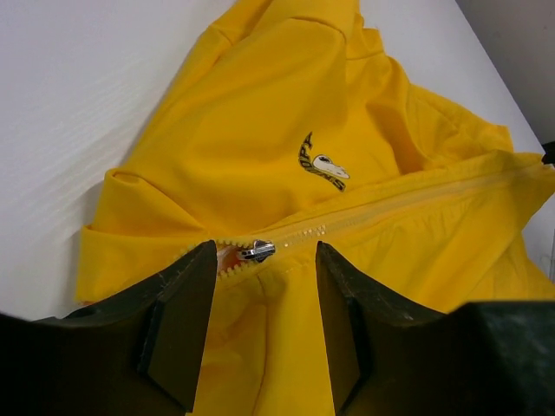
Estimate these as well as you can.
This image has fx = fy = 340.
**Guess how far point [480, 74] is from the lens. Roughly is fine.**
0.58 metres

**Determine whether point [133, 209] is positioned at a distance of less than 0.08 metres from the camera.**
nope

